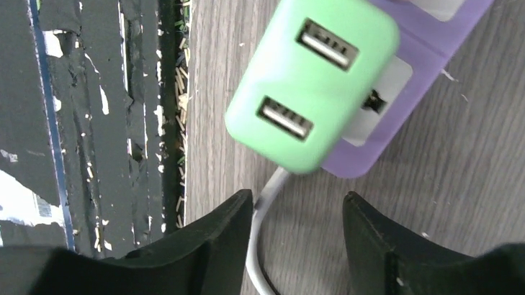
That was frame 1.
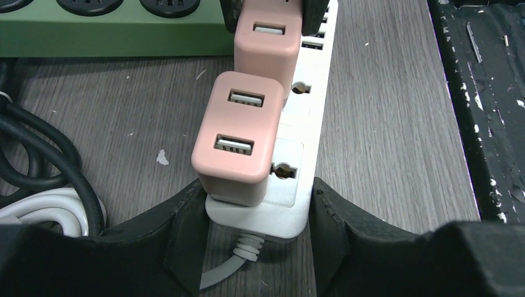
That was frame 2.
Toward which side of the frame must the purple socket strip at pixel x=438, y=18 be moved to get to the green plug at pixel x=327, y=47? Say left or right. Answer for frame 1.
left

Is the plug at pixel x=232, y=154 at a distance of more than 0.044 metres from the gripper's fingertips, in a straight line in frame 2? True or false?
true

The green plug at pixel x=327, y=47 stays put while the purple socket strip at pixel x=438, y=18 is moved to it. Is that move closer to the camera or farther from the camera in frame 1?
closer

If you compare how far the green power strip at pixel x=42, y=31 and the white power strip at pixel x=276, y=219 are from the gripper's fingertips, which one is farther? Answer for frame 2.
the green power strip

